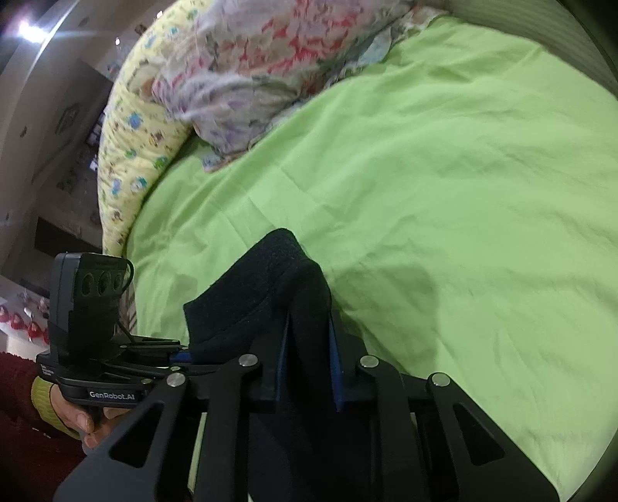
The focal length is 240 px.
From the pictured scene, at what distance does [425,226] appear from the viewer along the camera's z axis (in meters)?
0.134

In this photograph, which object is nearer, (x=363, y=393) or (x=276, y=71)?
(x=363, y=393)

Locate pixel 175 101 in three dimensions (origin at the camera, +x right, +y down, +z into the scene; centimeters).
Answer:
(-18.8, -22.0, 24.8)

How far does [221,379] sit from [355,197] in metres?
0.145

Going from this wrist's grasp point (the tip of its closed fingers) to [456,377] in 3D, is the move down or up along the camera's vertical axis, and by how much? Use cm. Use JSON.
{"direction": "down", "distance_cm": 3.0}

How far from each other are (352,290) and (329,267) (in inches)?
0.95

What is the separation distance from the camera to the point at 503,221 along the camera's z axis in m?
0.103

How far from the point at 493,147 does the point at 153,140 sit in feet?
1.462

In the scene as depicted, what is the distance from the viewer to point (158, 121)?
0.293 meters

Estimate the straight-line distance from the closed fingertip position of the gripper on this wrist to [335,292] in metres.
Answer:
0.035

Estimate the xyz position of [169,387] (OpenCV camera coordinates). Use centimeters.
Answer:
(-4.6, 4.4, 6.1)

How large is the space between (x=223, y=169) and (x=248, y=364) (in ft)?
0.875

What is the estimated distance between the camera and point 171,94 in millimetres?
242

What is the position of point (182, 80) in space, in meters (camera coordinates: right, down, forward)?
(-0.172, -0.242, 0.228)

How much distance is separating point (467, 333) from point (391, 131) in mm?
154

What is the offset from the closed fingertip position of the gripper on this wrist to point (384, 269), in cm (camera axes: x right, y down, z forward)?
(4.7, -2.8, 1.3)

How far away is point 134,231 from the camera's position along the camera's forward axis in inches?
13.74

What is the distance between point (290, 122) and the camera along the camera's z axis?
225 millimetres

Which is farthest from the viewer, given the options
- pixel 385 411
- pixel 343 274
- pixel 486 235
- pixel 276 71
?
pixel 276 71

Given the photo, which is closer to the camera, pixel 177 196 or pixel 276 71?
pixel 276 71

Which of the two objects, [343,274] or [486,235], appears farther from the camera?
[343,274]

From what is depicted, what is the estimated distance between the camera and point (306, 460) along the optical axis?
103 mm

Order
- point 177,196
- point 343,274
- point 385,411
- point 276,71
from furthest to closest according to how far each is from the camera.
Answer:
1. point 177,196
2. point 276,71
3. point 343,274
4. point 385,411

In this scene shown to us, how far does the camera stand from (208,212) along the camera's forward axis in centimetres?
27.3

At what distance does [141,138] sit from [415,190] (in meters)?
0.417

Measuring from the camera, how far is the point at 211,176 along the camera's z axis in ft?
0.962

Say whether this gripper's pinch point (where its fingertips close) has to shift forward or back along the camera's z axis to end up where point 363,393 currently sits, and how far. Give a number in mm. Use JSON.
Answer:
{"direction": "back", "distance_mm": 62}
